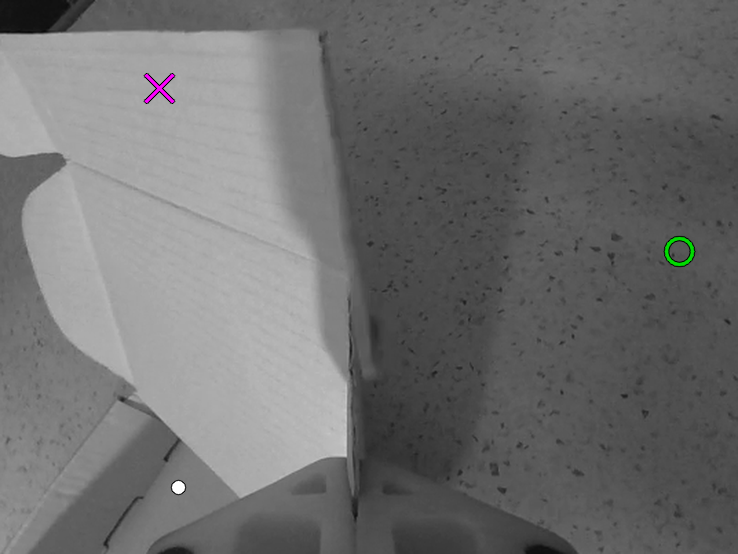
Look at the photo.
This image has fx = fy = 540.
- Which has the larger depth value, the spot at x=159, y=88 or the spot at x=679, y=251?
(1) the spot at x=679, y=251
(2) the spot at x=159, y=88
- (1) the spot at x=679, y=251
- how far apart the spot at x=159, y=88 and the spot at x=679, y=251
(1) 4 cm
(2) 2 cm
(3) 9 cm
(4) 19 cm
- (4) 19 cm
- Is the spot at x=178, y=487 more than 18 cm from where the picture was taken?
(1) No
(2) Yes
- (2) Yes
